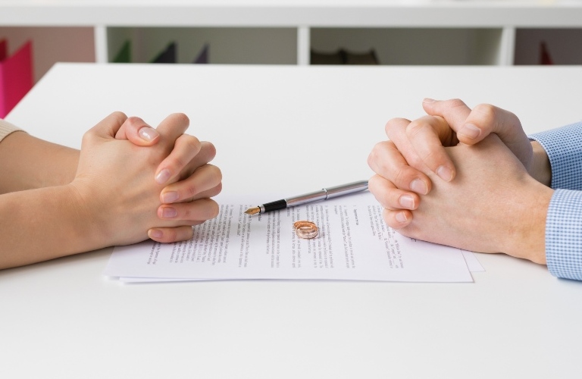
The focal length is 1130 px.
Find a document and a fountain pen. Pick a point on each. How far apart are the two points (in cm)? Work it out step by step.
Document: pixel (289, 252), depth ≈ 88.2 cm
Fountain pen: pixel (310, 197), depth ≈ 97.3 cm
Difference in the image plane ≈ 4.6 cm
Depth difference = 97.3 − 88.2 = 9.1 cm
Distance = √(difference in the image plane² + depth difference²) = √(4.6² + 9.1²) = 10.2 cm
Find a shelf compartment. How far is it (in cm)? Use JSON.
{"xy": [414, 45], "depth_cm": 234.9}
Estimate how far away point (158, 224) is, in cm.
89.4
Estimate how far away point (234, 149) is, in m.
1.112
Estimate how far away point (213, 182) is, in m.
0.915
